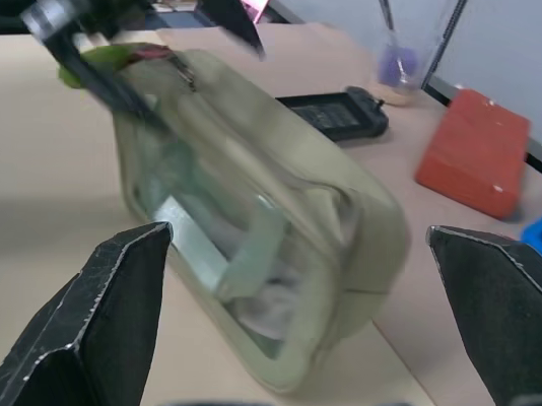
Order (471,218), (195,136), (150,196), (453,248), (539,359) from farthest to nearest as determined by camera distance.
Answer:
(471,218) > (150,196) > (195,136) > (453,248) > (539,359)

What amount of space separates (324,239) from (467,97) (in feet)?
1.749

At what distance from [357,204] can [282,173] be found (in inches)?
1.84

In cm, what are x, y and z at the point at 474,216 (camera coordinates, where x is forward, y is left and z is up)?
(47.9, -24.3, -1.6)

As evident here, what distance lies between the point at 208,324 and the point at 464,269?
0.266m

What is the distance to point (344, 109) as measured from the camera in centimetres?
58.6

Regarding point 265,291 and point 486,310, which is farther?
point 265,291

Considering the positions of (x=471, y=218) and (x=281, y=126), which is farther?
(x=471, y=218)

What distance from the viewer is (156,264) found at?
9.1cm

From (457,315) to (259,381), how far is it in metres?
0.239

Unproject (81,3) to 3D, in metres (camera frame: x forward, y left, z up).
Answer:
(0.210, 0.101, 0.107)

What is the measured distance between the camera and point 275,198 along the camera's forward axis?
222 millimetres

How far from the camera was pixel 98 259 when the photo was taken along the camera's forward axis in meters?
0.073

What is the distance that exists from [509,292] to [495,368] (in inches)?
0.63

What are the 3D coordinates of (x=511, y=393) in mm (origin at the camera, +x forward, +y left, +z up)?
(73, -43, -34)

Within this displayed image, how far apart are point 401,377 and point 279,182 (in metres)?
0.206

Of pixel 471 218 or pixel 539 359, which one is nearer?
pixel 539 359

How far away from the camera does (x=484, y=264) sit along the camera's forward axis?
0.081 m

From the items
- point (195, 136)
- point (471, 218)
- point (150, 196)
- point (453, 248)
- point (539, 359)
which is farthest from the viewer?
point (471, 218)

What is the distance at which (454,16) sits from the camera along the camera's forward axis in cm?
75.4

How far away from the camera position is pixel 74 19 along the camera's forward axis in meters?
0.214

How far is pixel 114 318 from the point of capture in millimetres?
66

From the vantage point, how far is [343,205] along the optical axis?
216 millimetres
